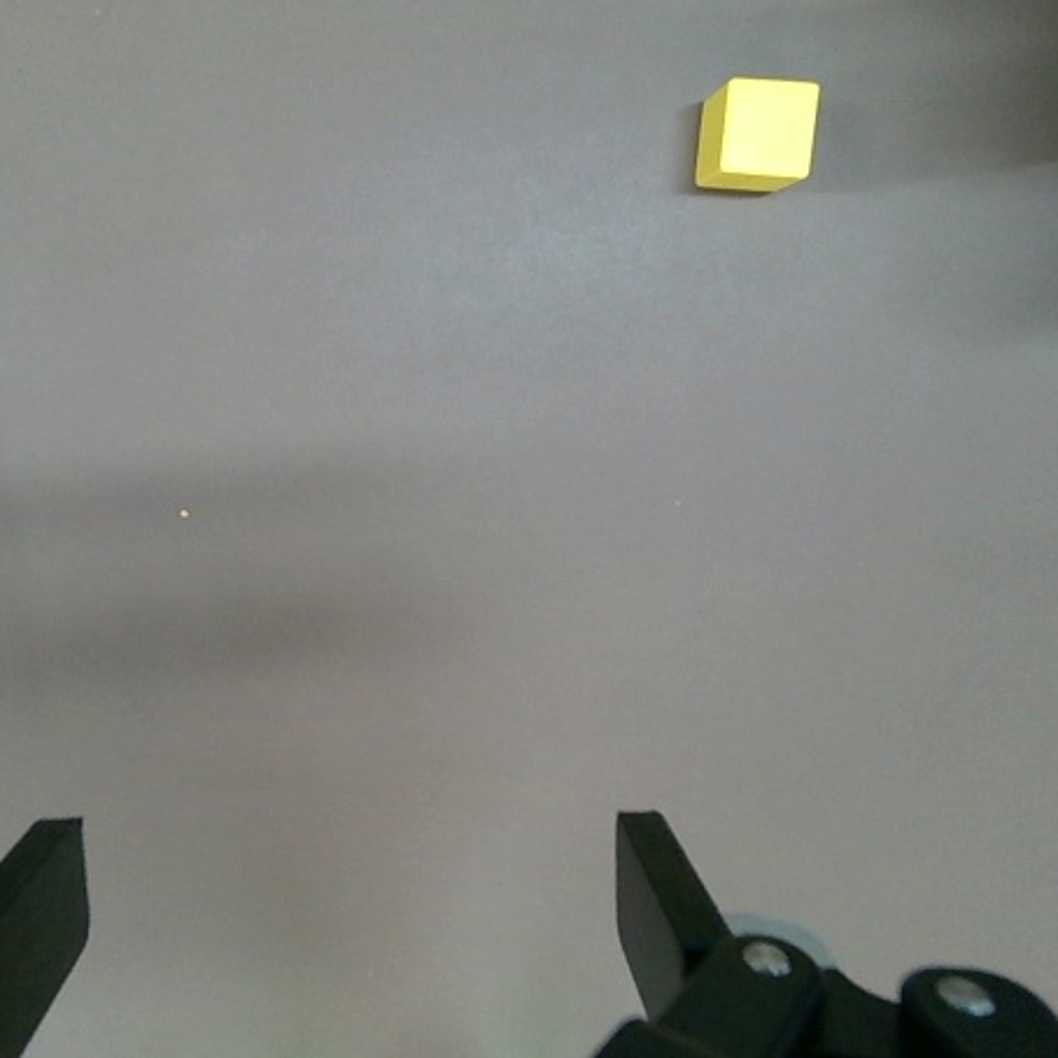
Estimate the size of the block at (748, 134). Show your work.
Actual size: about 6.4 cm
Opposite edges: (697, 130), (813, 140)
Size in the image = sqrt((813 - 697)^2 + (140 - 130)^2) = 116 px
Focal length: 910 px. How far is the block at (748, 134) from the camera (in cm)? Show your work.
Distance = focal length * actual size / size in the image = 910 * 6.4 / 116 = 50.2 cm
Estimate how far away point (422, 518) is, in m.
0.568
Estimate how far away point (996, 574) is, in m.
0.567
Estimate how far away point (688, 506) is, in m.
0.564
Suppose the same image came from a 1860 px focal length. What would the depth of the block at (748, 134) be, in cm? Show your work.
Distance = focal length * actual size / size in the image = 1860 * 6.4 / 116 = 102.6 cm
